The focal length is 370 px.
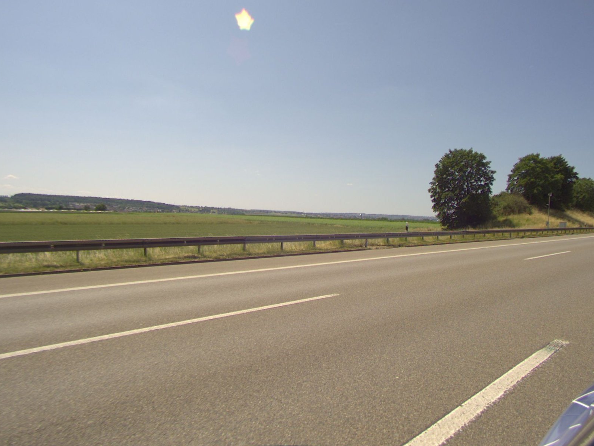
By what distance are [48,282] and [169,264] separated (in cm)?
385

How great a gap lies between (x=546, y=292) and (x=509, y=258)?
7.62m

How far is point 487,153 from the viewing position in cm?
5809

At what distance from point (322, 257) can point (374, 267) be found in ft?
10.9

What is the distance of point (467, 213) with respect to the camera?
2335 inches

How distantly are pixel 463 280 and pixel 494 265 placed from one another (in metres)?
3.94

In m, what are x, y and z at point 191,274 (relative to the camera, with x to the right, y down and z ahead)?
(-2.86, 1.33, 9.95)

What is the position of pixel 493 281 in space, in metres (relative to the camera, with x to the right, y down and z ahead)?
(4.81, 1.38, 9.17)

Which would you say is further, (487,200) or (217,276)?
(487,200)

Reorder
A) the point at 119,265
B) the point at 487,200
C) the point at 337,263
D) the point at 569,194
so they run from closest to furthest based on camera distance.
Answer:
1. the point at 119,265
2. the point at 337,263
3. the point at 487,200
4. the point at 569,194

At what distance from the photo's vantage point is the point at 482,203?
57.4 metres

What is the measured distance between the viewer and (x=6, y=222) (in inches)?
2098

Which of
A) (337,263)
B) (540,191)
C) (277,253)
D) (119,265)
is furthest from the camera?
(540,191)

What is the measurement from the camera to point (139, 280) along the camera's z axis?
8744 mm

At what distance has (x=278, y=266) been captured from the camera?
11.7 metres

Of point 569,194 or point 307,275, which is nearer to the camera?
point 307,275

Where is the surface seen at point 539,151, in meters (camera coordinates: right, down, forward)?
(45.09, -12.70, 69.52)

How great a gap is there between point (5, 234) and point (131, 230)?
13.0 metres

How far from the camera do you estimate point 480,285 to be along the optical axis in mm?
8543

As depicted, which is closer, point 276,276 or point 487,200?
point 276,276

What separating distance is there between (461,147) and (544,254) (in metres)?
48.0

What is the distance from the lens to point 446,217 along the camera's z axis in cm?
6079

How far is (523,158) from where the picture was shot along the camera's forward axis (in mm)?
71399
